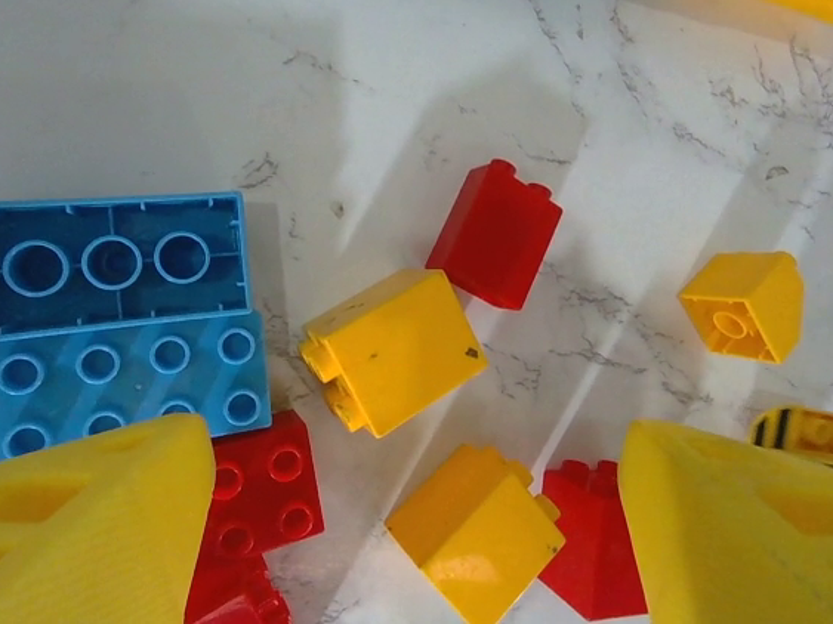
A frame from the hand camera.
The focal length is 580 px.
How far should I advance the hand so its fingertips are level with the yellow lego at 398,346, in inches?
Around 2.3 in forward.
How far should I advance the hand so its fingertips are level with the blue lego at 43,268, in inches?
Around 1.9 in forward.
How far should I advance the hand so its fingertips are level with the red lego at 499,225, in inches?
Around 4.0 in forward.
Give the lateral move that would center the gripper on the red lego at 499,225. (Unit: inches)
Maybe 1.0 in to the right.
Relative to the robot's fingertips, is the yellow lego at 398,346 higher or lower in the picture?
In the picture, the yellow lego at 398,346 appears higher than the robot's fingertips.
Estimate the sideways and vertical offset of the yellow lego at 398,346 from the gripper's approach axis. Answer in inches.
The gripper should go 0.2 in to the left and 0.9 in down.
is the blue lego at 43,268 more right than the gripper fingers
No
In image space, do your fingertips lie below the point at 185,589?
No.
